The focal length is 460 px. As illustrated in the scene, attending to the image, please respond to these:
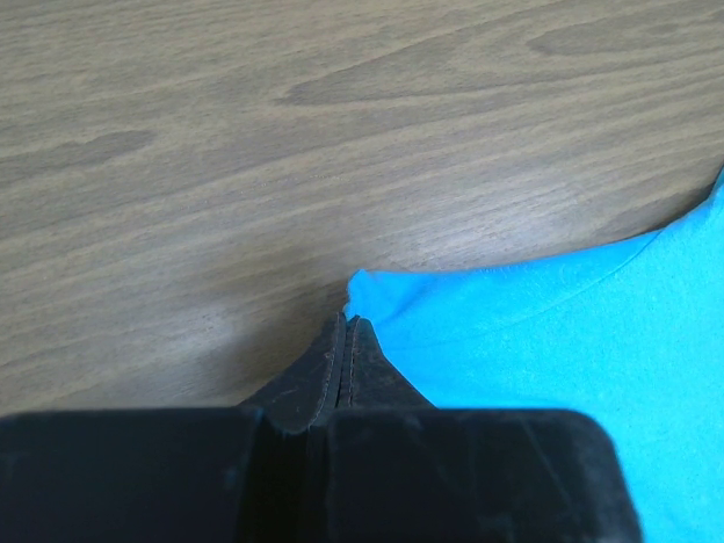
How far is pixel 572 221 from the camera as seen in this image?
21.1 centimetres

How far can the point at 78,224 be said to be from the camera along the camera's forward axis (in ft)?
0.547

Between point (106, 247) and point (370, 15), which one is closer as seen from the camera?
point (106, 247)

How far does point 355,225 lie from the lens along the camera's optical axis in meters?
0.189

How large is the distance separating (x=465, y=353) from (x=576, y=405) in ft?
0.187

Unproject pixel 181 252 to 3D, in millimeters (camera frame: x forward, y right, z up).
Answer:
(174, -69, 7)

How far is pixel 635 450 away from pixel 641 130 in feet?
0.503

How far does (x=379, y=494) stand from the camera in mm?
30

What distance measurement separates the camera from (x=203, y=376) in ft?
0.566

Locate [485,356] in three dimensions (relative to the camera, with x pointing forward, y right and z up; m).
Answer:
(0.187, 0.051, -0.035)

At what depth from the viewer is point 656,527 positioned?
0.200 metres

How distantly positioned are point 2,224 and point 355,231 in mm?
128

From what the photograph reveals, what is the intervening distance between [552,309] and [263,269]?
12.3cm

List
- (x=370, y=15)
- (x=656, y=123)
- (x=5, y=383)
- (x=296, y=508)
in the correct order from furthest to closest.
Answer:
(x=656, y=123)
(x=370, y=15)
(x=5, y=383)
(x=296, y=508)

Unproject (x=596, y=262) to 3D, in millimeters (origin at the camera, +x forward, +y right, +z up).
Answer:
(202, 106, 4)

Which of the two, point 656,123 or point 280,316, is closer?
point 280,316

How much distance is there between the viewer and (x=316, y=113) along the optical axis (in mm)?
188

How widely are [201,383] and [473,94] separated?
0.169 metres

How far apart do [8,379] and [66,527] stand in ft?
0.550

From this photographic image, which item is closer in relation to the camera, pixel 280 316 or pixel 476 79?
pixel 280 316

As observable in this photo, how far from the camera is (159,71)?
176 mm

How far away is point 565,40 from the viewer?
0.712 ft

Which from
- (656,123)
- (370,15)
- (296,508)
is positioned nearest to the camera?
(296,508)
